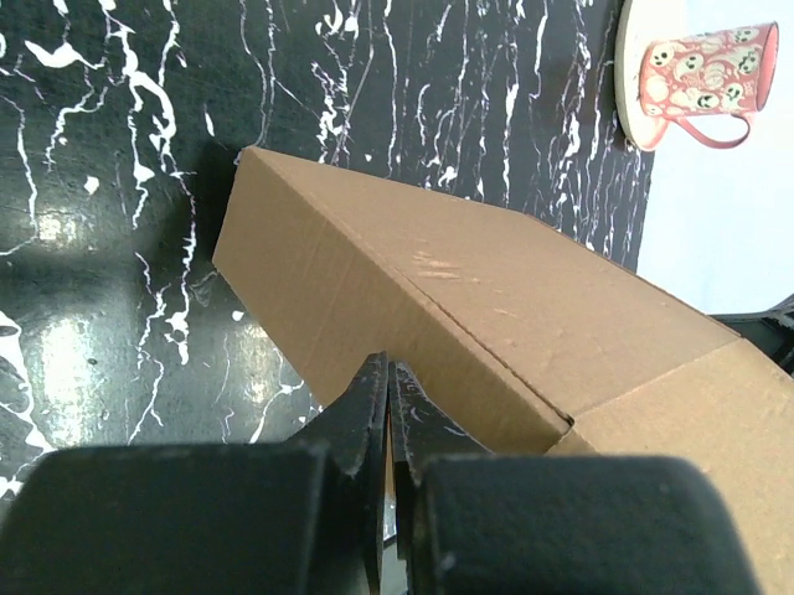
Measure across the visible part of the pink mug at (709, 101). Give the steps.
Physical size ~ 12.6 cm
Edge pixels: (709, 34), (709, 146)
Size in pixels = 146 - 34 = 112 px
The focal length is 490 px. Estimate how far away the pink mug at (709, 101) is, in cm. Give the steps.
Distance = focal length * physical size / size in pixels = 490 * 12.6 / 112 = 55.1 cm
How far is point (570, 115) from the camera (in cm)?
47.6
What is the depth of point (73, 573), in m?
0.029
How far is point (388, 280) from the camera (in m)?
0.150
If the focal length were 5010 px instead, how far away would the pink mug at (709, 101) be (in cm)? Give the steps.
Distance = focal length * physical size / size in pixels = 5010 * 12.6 / 112 = 563.6 cm
